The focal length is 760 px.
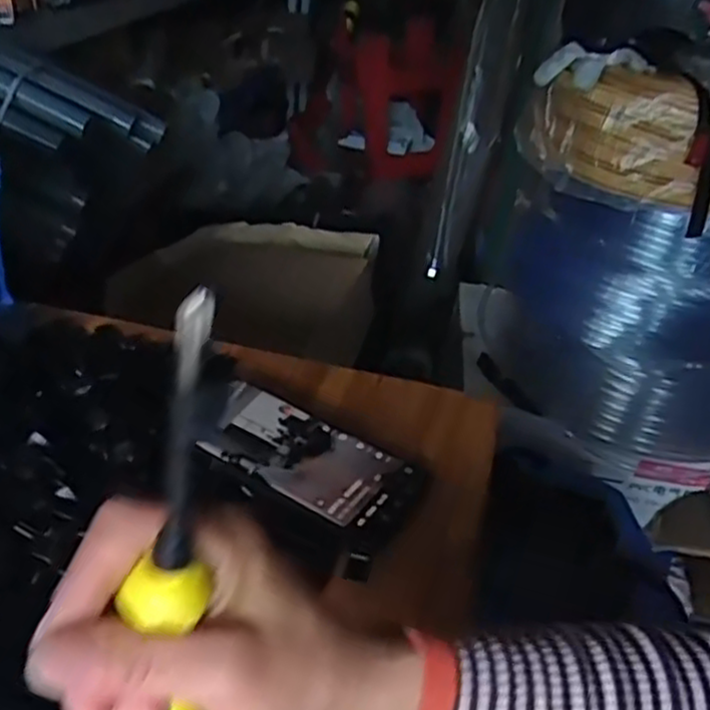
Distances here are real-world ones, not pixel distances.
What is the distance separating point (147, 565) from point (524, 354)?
80.0cm

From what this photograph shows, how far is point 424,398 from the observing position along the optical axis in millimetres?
578

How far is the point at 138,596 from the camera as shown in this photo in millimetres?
228

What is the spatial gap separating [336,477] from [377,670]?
0.202 metres

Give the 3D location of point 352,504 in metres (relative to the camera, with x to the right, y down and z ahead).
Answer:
(-0.001, 0.088, 0.448)

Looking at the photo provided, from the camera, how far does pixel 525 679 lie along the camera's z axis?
11.47 inches

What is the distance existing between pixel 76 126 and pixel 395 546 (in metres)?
0.661

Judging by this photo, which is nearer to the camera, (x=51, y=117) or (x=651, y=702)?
(x=651, y=702)

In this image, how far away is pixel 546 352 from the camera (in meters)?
0.946

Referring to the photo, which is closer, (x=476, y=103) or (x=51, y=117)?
(x=51, y=117)

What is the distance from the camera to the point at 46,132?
33.73 inches

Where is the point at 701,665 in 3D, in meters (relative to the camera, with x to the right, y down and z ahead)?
(0.145, 0.130, 0.318)

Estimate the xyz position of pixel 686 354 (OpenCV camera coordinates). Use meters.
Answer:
(0.390, -0.001, 0.893)

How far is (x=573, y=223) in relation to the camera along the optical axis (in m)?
0.899

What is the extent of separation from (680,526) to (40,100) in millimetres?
980

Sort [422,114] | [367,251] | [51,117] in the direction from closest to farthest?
[51,117]
[367,251]
[422,114]

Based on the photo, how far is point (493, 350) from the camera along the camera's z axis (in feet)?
3.394

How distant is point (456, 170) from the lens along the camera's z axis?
1238 millimetres

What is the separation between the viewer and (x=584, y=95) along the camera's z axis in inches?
32.22

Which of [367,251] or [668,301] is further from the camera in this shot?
[367,251]

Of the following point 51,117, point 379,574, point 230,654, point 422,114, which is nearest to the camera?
point 230,654

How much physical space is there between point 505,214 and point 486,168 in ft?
0.332

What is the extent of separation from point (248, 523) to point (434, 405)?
332 mm
